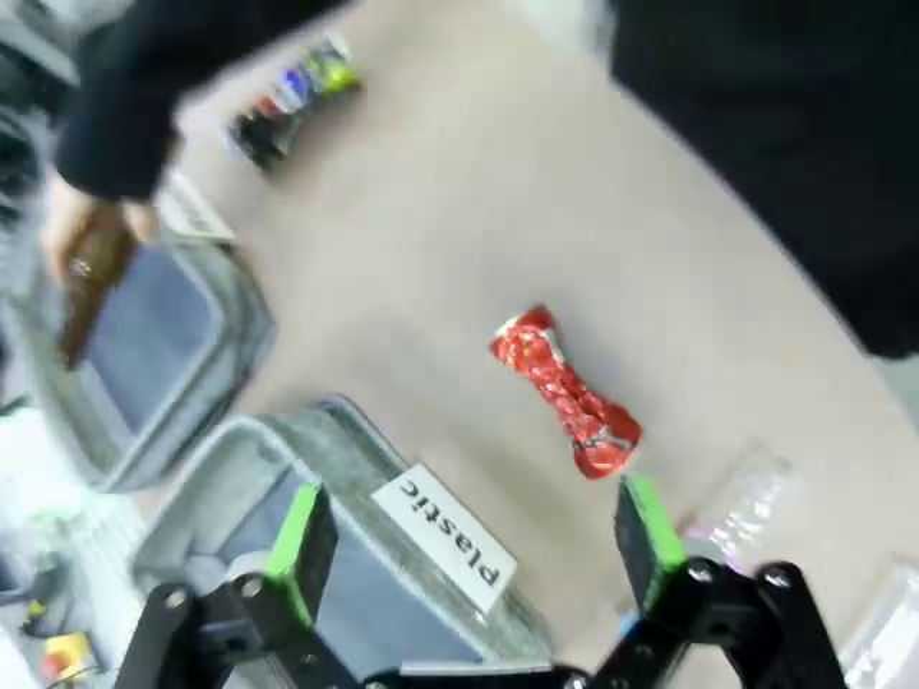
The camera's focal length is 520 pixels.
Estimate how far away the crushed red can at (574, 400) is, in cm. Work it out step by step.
True size ≈ 12.1 cm
Edge pixels: (514, 319), (624, 467)
Apparent size = √((624 - 514)² + (467 - 319)²) = 184 px
Depth = focal length · true size / apparent size = 520 · 12.1 / 184 = 34.2 cm
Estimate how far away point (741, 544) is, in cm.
34.6
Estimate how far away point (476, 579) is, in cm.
32.7
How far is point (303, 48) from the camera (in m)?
0.447
